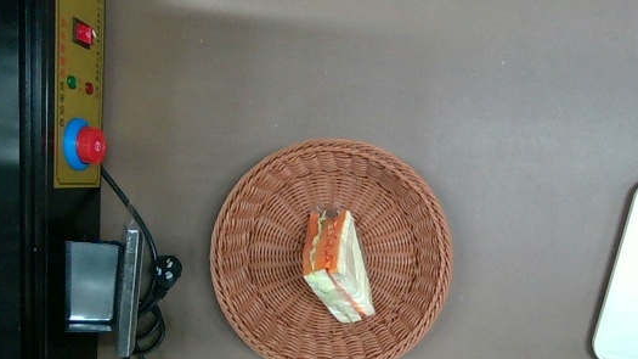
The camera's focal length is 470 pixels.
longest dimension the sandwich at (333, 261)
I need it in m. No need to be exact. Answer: 0.14 metres
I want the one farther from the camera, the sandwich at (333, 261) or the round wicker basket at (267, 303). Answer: The round wicker basket
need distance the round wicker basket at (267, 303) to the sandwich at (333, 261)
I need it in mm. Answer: 154 millimetres
